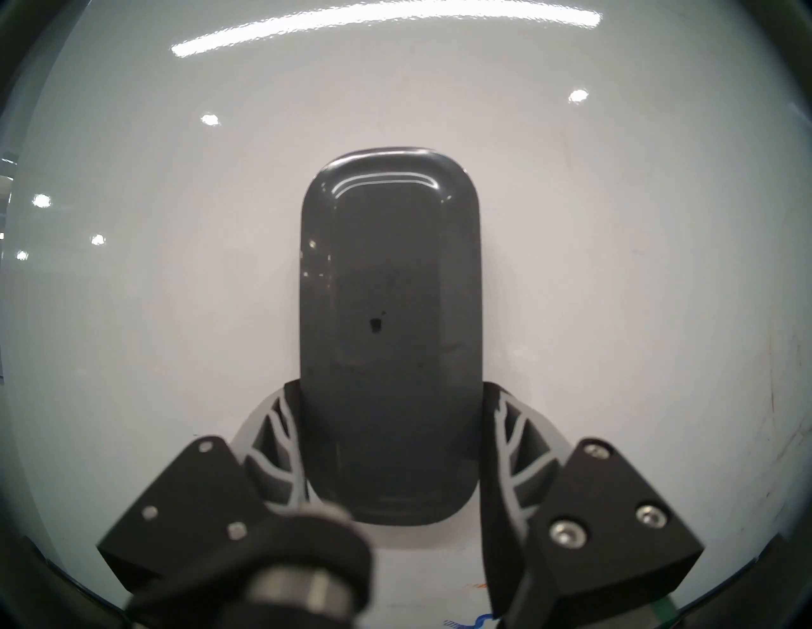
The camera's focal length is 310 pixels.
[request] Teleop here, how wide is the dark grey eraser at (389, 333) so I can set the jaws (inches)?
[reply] Roughly 2.3 in.
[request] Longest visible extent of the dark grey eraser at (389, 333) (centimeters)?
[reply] Roughly 12.5 cm.
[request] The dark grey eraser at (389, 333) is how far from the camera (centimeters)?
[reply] Roughly 9.5 cm.
